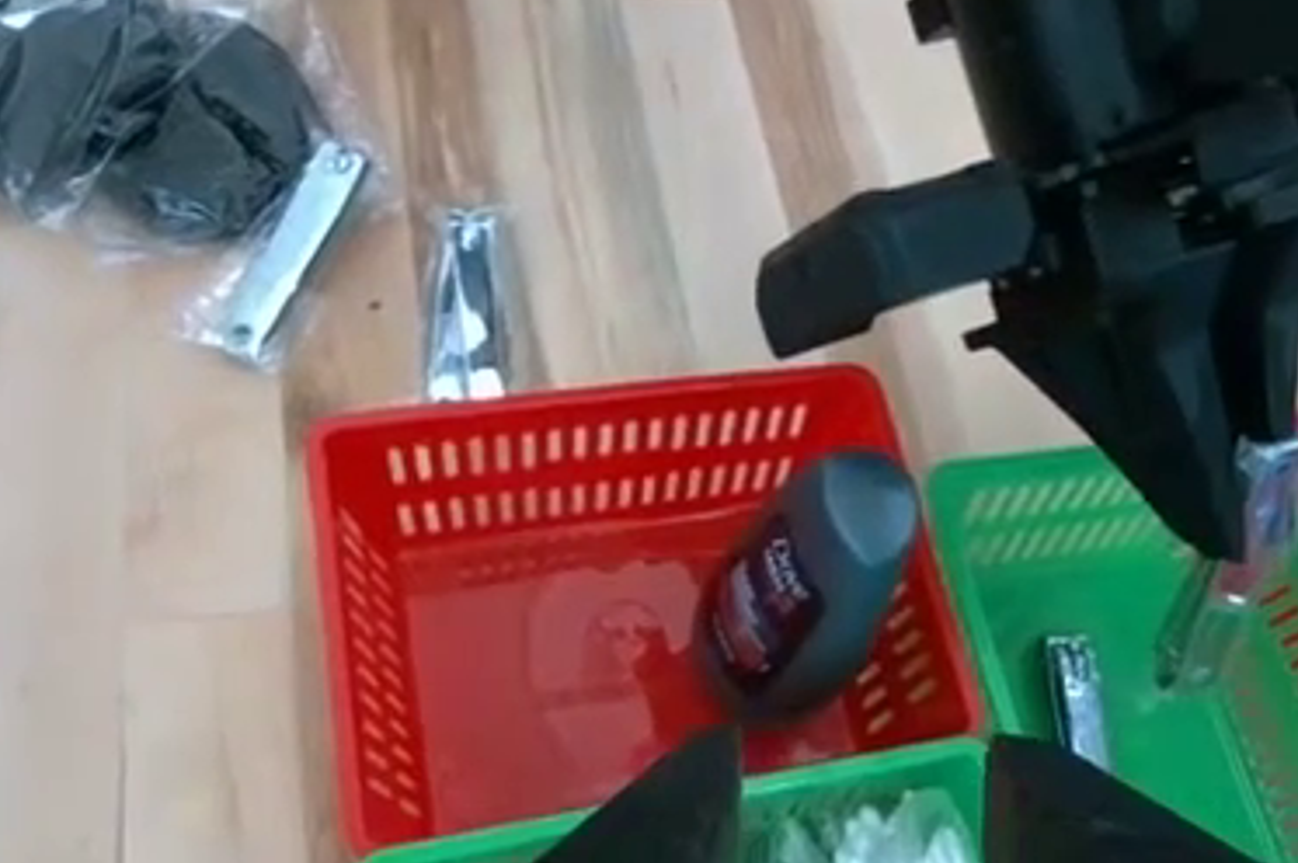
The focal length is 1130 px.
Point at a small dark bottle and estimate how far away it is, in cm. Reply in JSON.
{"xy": [798, 593], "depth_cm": 25.1}
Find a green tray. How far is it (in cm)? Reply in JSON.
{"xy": [1278, 760], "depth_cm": 33.8}
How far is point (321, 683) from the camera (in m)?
0.310
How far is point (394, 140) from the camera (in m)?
0.388
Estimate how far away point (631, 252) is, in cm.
38.8
